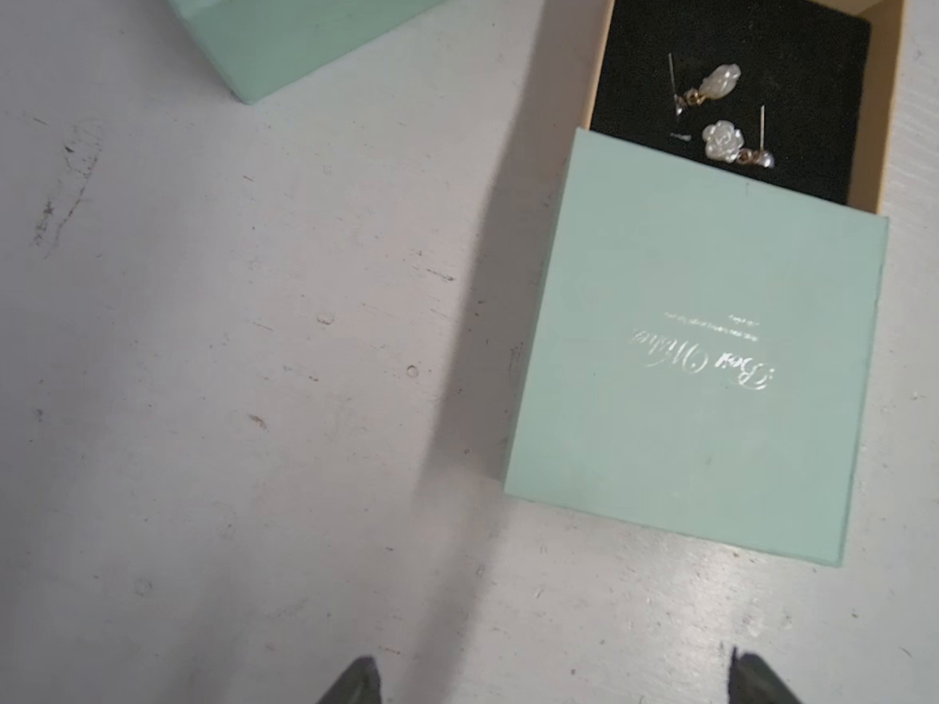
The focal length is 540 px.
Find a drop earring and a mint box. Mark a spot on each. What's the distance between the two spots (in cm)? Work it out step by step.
Drop earring: at (717, 86), depth ≈ 16.3 cm
Mint box: at (690, 413), depth ≈ 13.8 cm
Offset across the image ≈ 9.2 cm
Depth offset = 16.3 − 13.8 = 2.5 cm
Total distance = √(offset across the image² + depth offset²) = √(9.2² + 2.5²) = 9.5 cm
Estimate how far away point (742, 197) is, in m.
0.143
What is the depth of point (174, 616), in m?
0.148
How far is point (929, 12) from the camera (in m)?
0.191
